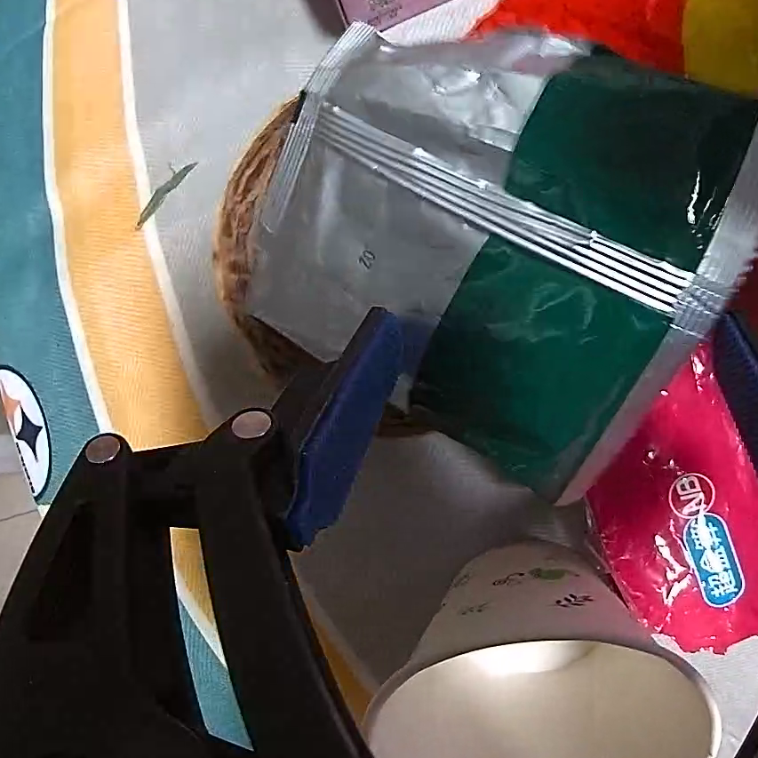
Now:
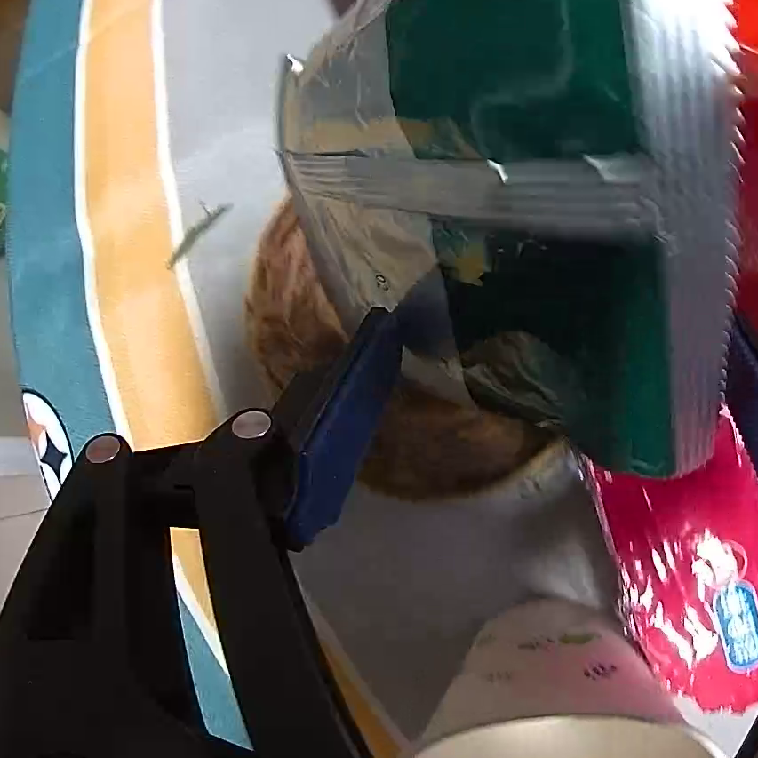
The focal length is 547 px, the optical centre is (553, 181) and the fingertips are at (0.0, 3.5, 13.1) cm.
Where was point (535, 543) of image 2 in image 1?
[505, 482]
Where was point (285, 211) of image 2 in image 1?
[249, 162]
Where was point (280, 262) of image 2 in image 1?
[244, 209]
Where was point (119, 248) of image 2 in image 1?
[88, 216]
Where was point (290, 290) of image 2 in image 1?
[253, 235]
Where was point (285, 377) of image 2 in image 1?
[253, 329]
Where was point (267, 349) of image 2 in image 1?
[233, 297]
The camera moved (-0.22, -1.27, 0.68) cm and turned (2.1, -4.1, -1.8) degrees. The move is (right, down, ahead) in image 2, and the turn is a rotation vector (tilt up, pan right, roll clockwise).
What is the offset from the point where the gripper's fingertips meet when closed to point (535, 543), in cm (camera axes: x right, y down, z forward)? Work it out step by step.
Match in image 1: (505, 482)
Lens distortion: too large to triangulate
Depth by eye ≈ 14.2 cm
Right of the camera ≈ -0.5 cm
Down from the camera ≈ 11.2 cm
From the fingertips = (right, down, depth) - fingertips = (-0.5, 11.2, 14.2) - (0.0, 3.5, 13.1) = (-0.5, 7.7, 1.1) cm
Is that point where the fingertips would close? no
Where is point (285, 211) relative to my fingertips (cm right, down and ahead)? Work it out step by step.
Match in image 1: (249, 162)
Lens distortion: too large to triangulate
Depth by eye ≈ 15.2 cm
Right of the camera ≈ -8.1 cm
Down from the camera ≈ 0.9 cm
From the fingertips = (right, down, depth) - fingertips = (-8.1, 0.9, 15.2) - (0.0, 3.5, 13.1) = (-8.1, -2.6, 2.1) cm
Is that point where the fingertips would close? no
